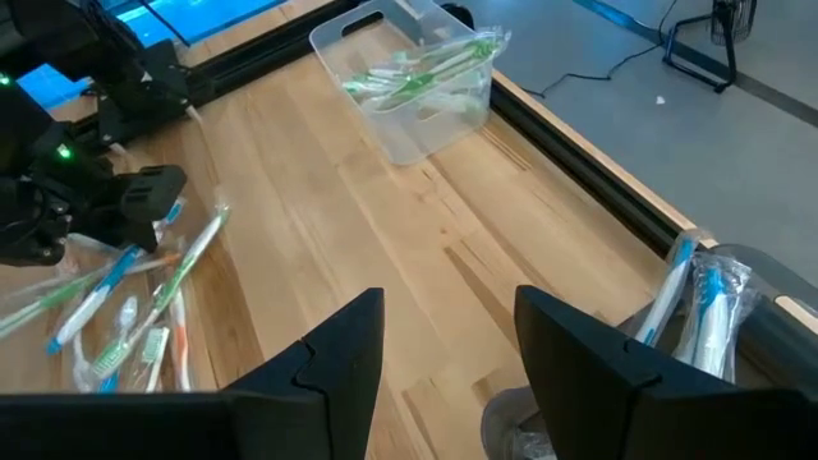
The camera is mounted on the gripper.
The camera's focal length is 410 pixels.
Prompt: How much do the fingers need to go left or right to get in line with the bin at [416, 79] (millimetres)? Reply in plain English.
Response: Approximately 13mm left.

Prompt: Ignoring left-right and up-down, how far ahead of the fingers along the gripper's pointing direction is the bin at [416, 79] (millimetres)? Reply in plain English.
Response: 366mm from the fingertips.

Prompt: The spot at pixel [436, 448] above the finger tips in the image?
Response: No.

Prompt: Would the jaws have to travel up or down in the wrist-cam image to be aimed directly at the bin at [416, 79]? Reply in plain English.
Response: Up, as the camera sees it.

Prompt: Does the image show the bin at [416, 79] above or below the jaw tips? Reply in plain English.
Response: The bin at [416, 79] appears above the jaw tips in the image.

